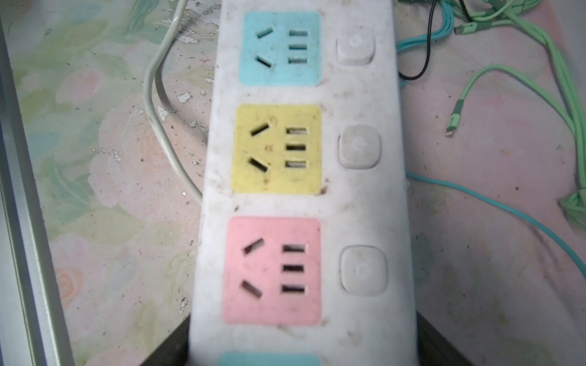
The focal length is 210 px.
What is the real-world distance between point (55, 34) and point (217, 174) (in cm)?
29.9

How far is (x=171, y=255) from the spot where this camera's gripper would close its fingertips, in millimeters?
134

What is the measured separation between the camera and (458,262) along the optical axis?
0.590 ft

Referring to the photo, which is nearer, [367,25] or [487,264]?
[367,25]

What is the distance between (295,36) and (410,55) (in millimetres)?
195

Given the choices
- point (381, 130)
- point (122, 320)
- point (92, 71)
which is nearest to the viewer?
point (381, 130)

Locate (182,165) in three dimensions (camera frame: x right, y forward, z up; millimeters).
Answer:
(-107, 189, 22)

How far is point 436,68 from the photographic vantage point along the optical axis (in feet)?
0.70

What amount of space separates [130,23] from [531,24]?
1.369 ft

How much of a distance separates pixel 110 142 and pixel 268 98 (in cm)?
20.2

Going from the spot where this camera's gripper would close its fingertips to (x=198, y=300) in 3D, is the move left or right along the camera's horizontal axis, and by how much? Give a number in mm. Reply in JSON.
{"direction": "left", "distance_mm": 27}

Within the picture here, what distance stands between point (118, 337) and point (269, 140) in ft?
0.67

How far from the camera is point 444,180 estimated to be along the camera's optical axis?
19.2 cm

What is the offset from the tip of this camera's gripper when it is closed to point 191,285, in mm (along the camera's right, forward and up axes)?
(-88, 76, -23)

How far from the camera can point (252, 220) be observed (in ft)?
0.21

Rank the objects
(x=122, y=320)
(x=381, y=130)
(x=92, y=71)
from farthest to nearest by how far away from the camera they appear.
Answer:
1. (x=92, y=71)
2. (x=122, y=320)
3. (x=381, y=130)

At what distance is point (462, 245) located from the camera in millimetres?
182

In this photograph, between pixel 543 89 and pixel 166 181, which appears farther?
pixel 543 89

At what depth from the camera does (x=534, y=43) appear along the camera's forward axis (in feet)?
0.73

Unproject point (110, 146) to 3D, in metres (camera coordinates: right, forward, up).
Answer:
(-0.174, 0.190, 0.039)

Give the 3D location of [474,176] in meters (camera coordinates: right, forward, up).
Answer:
(0.165, 0.193, 0.013)

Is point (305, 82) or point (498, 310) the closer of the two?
point (305, 82)

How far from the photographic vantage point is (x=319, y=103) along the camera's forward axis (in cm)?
7.2

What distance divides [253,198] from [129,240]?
17.5 centimetres

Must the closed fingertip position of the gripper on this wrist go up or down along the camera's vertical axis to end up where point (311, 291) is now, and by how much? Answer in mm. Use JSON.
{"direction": "up", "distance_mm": 24}

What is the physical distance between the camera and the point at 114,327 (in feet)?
0.54

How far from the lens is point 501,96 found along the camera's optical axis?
8.22 inches
